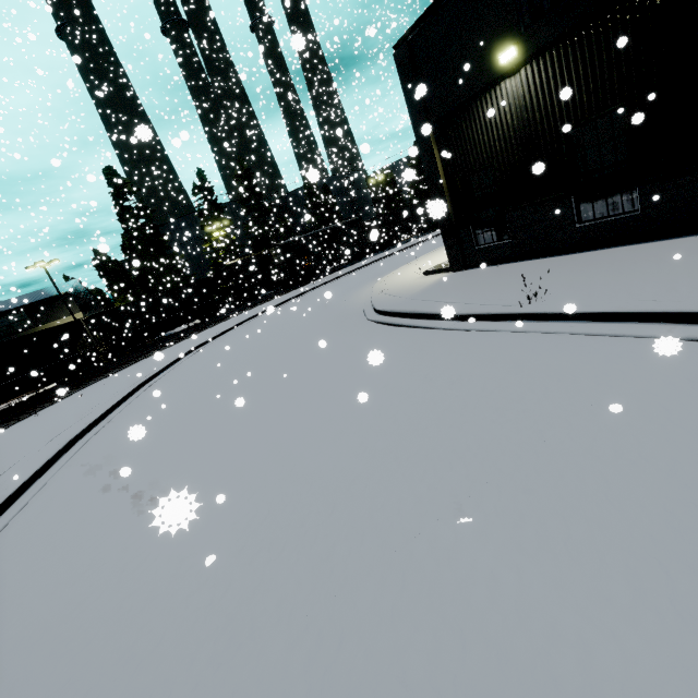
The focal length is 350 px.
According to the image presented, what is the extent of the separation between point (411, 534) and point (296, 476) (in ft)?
6.79

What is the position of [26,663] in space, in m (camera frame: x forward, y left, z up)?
(3.47, 3.20, -3.13)

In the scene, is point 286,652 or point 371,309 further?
point 371,309

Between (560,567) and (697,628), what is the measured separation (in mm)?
721

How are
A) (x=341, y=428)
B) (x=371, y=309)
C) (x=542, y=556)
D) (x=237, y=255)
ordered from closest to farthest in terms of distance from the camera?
1. (x=542, y=556)
2. (x=341, y=428)
3. (x=371, y=309)
4. (x=237, y=255)

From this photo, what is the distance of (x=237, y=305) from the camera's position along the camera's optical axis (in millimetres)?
41219

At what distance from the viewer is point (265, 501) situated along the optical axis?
459cm

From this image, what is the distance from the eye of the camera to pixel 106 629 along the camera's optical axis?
3.53 meters

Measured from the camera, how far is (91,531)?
544cm

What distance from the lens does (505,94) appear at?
9.74 metres

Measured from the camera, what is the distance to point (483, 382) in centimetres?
551

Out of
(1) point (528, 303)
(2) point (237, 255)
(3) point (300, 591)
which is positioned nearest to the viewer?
(3) point (300, 591)

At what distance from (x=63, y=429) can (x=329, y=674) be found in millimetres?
13388

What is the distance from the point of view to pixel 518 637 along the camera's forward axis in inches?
89.5

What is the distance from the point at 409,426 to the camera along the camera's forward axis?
16.5 ft

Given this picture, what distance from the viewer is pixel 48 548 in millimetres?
5434

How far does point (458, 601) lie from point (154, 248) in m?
49.4

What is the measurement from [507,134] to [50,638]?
45.0 ft

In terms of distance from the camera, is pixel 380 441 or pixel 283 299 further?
pixel 283 299

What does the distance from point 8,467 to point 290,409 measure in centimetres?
900

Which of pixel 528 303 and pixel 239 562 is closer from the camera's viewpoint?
pixel 239 562

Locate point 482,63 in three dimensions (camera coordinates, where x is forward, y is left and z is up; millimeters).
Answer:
(9883, -3783, 8076)

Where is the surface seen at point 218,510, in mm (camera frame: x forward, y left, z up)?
(4750, 1774, -2204)
